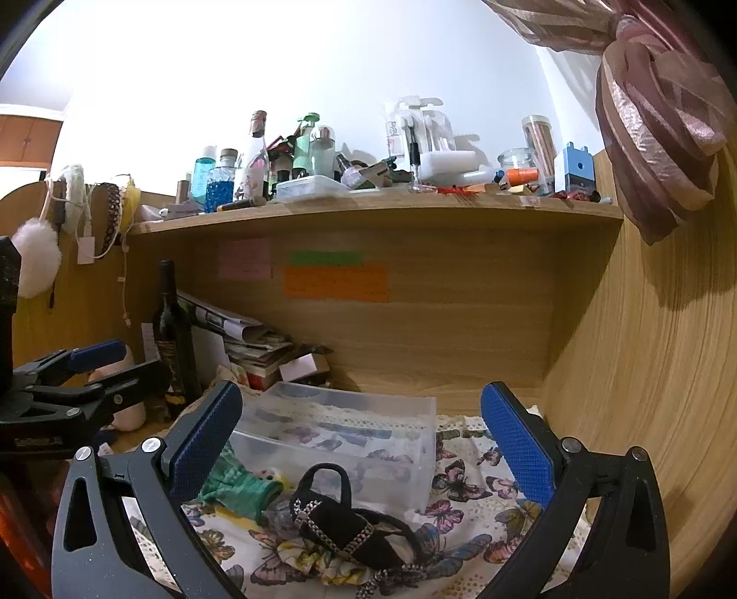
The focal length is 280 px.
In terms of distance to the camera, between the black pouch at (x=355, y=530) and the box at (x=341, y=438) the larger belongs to the box.
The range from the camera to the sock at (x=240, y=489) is 22 cm.
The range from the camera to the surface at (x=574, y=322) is 36 cm.
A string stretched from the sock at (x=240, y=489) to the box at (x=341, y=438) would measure 22 cm.
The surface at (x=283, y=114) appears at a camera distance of 53 cm.
